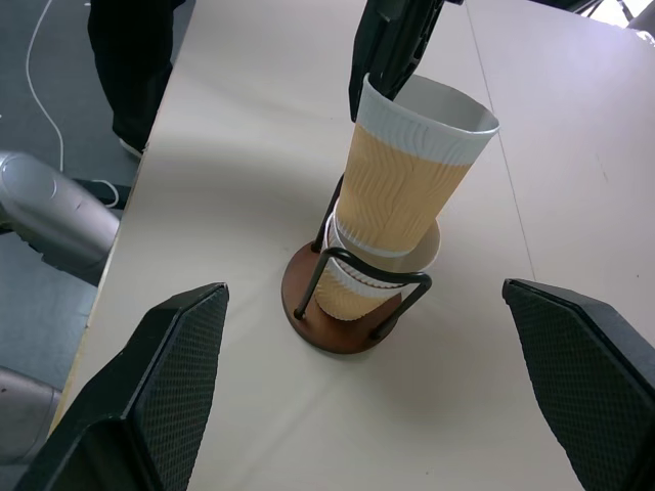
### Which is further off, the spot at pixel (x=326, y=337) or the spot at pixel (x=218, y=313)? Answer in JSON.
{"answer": "spot at pixel (x=326, y=337)"}

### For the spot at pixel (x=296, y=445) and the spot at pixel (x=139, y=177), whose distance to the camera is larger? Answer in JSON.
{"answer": "spot at pixel (x=139, y=177)"}

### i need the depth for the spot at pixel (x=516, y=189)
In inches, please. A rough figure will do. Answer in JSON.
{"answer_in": 19}

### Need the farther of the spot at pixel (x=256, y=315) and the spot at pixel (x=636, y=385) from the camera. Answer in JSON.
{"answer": "spot at pixel (x=256, y=315)"}

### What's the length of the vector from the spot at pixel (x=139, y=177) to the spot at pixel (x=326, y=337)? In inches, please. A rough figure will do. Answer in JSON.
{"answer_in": 9}

